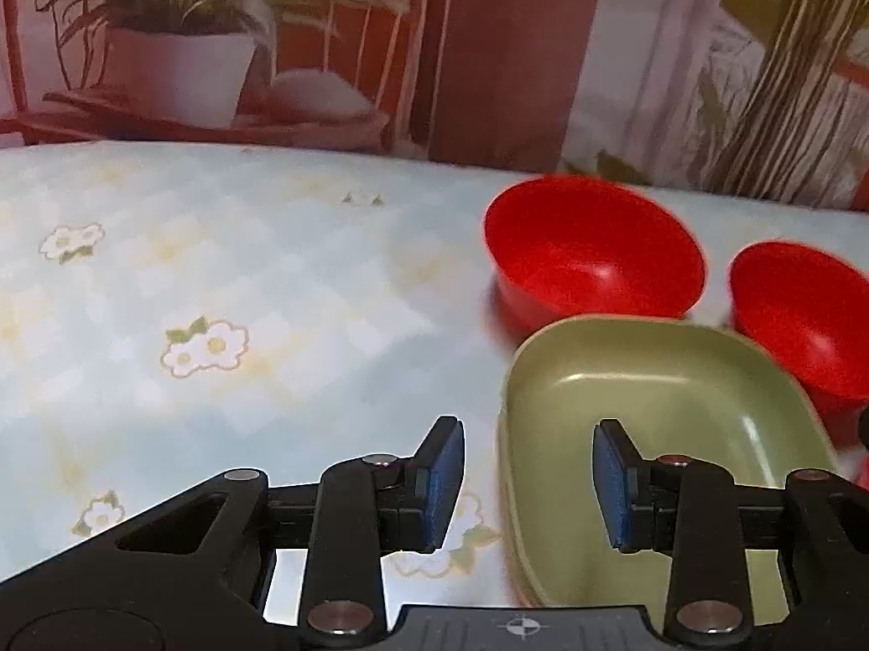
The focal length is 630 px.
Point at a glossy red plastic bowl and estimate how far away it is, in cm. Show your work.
Location: (576, 245)
Edges: (493, 257), (694, 239)
Size in pixels = √((694 - 493)² + (257 - 239)²) = 202 px
True size ≈ 10.9 cm
Depth = focal length · true size / size in pixels = 630 · 10.9 / 202 = 34.0 cm
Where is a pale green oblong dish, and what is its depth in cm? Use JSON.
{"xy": [688, 389], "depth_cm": 28.9}
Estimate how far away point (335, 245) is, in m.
0.354
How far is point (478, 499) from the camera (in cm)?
25.2
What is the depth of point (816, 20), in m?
0.429
